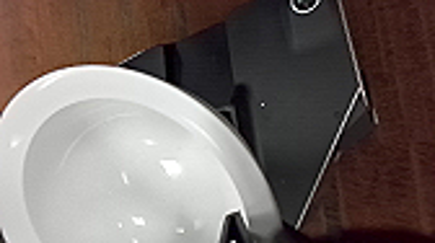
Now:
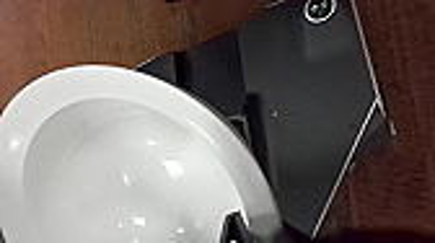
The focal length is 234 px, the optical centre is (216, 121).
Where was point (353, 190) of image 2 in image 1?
[340, 179]
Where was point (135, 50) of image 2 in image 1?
[125, 43]
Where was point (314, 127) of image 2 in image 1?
[300, 117]
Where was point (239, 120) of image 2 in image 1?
[227, 111]
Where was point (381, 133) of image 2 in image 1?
[365, 120]
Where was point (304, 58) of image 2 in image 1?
[290, 49]
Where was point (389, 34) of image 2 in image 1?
[375, 27]
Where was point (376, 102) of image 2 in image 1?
[358, 91]
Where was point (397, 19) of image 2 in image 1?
[382, 11]
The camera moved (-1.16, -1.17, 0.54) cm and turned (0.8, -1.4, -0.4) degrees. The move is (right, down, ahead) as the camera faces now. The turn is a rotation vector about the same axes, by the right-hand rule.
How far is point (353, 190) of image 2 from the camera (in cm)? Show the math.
Same point in image 1: (340, 179)
Lens distortion: small
Without the rotation = (340, 179) rotated by (-0.8, 1.4, 0.4) degrees = (347, 184)
Parallax in x = 347 - 353 = -6 px, too small to triangulate
Depth by eye ≈ 65.0 cm
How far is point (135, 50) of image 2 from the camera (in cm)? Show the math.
Same point in image 1: (125, 43)
Lens distortion: small
Without the rotation = (125, 43) rotated by (-0.8, 1.4, 0.4) degrees = (132, 47)
Parallax in x = 132 - 135 = -3 px, too small to triangulate
Depth by eye ≈ 106.1 cm
